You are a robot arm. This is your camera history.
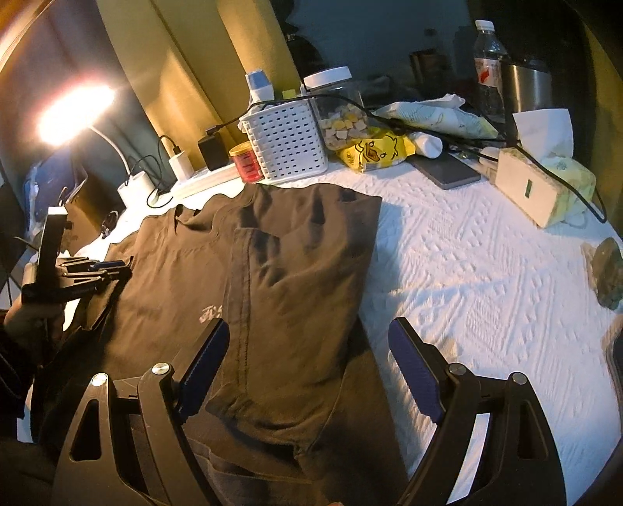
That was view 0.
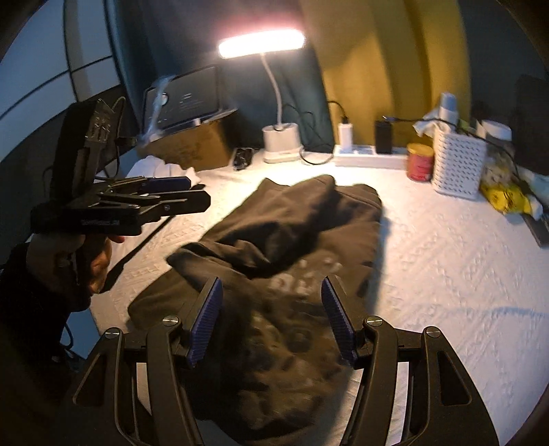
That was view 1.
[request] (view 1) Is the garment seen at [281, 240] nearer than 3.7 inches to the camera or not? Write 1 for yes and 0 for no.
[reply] 0
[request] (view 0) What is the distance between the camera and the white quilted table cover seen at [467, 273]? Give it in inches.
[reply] 6.1
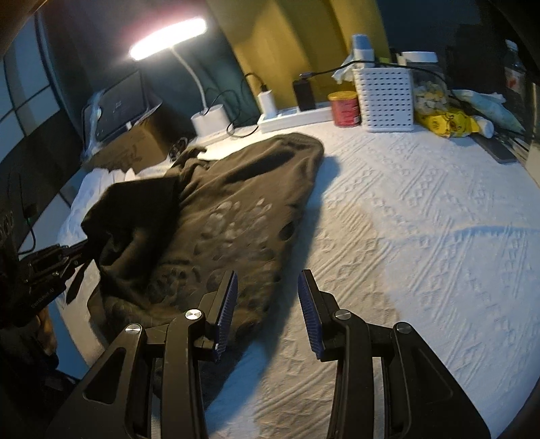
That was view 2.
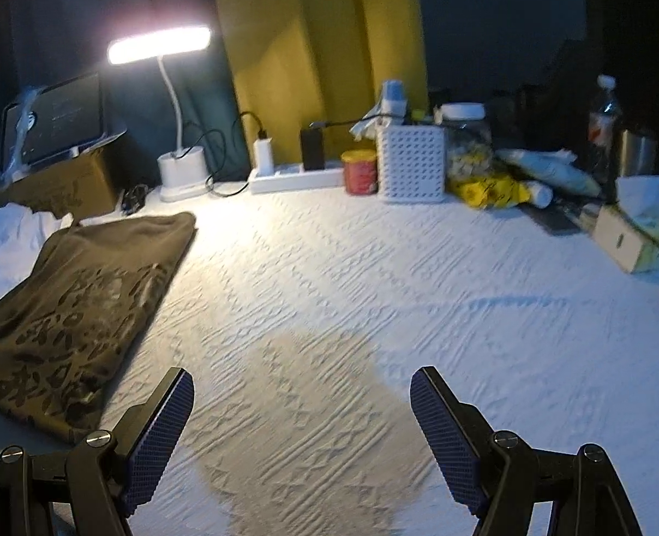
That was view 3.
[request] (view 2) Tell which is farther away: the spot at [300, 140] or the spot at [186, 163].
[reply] spot at [186, 163]
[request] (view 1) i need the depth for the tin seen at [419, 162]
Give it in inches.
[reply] 12.2
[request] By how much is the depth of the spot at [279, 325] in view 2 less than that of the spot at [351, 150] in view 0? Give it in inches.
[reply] 5.7
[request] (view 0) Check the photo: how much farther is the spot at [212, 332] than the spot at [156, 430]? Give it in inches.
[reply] 2.1
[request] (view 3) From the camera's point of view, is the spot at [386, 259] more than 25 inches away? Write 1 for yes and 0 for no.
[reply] 0
